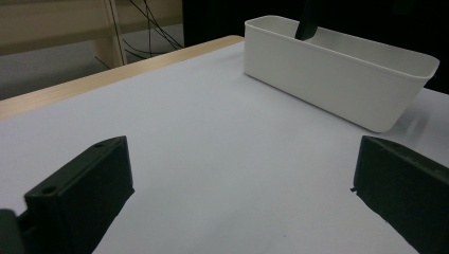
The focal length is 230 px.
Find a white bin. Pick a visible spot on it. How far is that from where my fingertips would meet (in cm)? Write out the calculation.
Where the fingertips would meet: at (244, 142), depth ≈ 11.4 cm
White bin: at (359, 76), depth ≈ 30.7 cm
Ahead = object depth - fingertip depth = 30.7 - 11.4 = 19.3 cm
Right of the fingertips ≈ 17.1 cm
Down from the fingertips ≈ -7.5 cm
Straight-line distance = √(ahead² + right² + down²) = √(19.3² + 17.1² + (-7.5)²) = 26.9 cm
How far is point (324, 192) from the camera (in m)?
0.250
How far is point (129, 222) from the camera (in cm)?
20.6
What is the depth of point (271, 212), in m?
0.226
